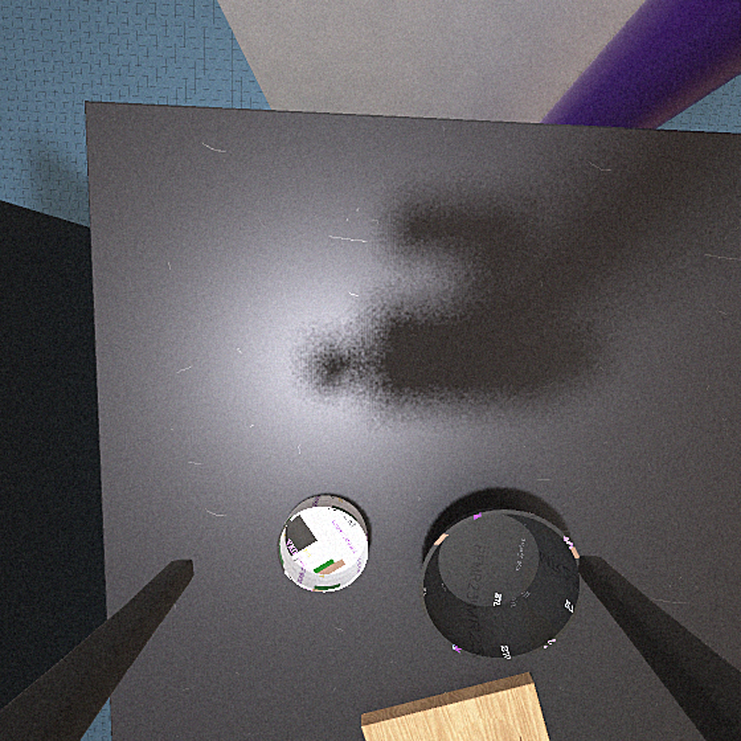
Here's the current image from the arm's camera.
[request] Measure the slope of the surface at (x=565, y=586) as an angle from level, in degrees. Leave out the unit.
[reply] 66
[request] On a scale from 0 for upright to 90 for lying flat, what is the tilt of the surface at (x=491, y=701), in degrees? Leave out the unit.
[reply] 89
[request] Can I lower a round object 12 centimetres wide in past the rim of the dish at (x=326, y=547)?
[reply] No
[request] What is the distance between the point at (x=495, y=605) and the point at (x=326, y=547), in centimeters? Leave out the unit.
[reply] 13
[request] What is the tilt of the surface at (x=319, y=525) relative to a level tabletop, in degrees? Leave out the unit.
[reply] 0
